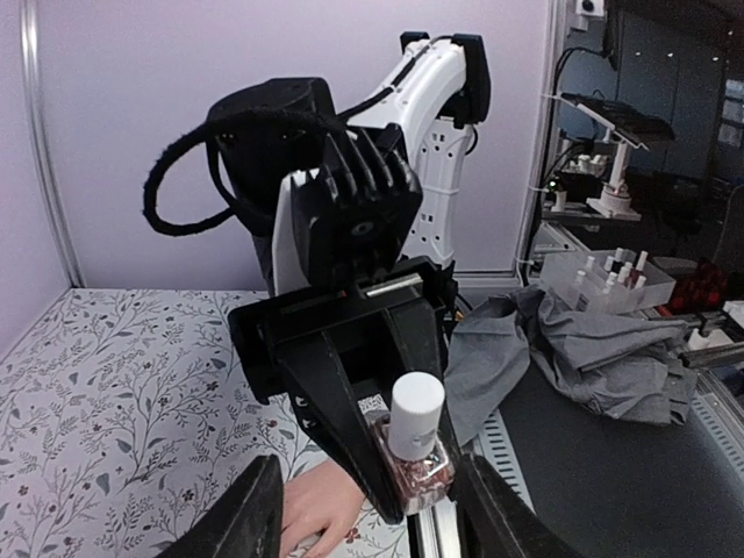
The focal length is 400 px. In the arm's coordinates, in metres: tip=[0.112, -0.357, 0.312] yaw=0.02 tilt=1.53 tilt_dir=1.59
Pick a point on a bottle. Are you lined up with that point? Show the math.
Bottle: at (420, 464)
Spot straight below the gripper: below the picture
Gap right in the picture ≈ 0.017 m
Gap up in the picture ≈ 0.021 m
Picture right, in the arm's axes = (cos(yaw), sin(yaw)) = (cos(0.02), sin(0.02)) = (1.000, 0.020)
Picture up, in the arm's axes = (-sin(yaw), cos(yaw)) = (-0.020, 1.000)
Move = gap right × picture right + gap up × picture up = 0.017 × (1.000, 0.020) + 0.021 × (-0.020, 1.000) = (0.017, 0.021) m
Goal = tip + move = (0.112, -0.357) + (0.017, 0.021) = (0.129, -0.336) m
Length of the move = √(0.017² + 0.021²) = 0.027 m
Lined up (within 0.02 m)? 0.027 ≥ 0.02, so no
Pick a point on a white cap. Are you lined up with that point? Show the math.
White cap: at (416, 390)
Spot straight below the gripper: below the picture
Gap right in the picture ≈ 0.013 m
Gap up in the picture ≈ 0.025 m
Picture right, in the arm's axes = (cos(yaw), sin(yaw)) = (cos(0.02), sin(0.02)) = (1.000, 0.020)
Picture up, in the arm's axes = (-sin(yaw), cos(yaw)) = (-0.020, 1.000)
Move = gap right × picture right + gap up × picture up = 0.013 × (1.000, 0.020) + 0.025 × (-0.020, 1.000) = (0.012, 0.025) m
Goal = tip + move = (0.112, -0.357) + (0.012, 0.025) = (0.124, -0.332) m
Length of the move = √(0.012² + 0.025²) = 0.028 m
Lined up (within 0.02 m)? 0.028 ≥ 0.02, so no
